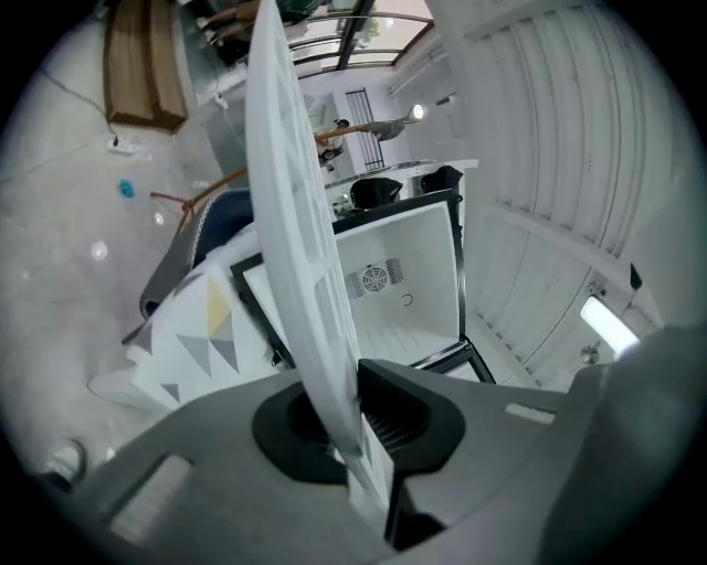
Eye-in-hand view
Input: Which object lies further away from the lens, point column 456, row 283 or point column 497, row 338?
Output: Point column 497, row 338
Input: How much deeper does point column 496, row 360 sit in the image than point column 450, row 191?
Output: Approx. 1.92 m
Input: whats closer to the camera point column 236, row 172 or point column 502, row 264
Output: Point column 236, row 172
